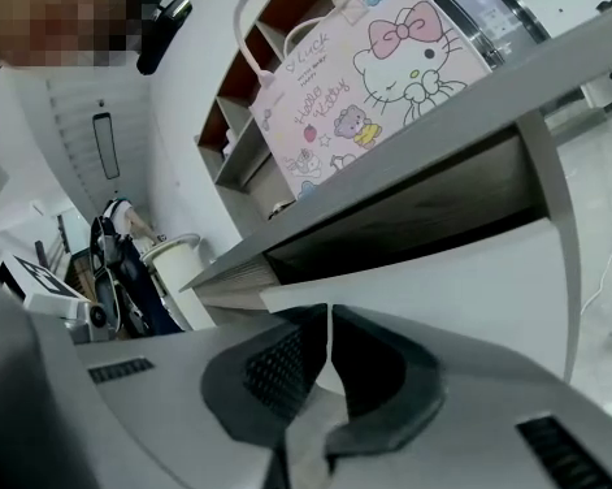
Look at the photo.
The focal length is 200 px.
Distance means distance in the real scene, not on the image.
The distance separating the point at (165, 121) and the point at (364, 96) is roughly 202.5 cm.
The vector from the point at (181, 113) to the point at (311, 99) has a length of 145.7 cm.
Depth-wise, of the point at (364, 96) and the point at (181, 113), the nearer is the point at (364, 96).
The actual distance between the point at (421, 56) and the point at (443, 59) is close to 2.7 cm.
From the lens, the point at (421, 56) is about 13.8 cm away.
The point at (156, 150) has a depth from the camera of 185.4 cm.
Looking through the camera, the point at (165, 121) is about 140.5 cm away.
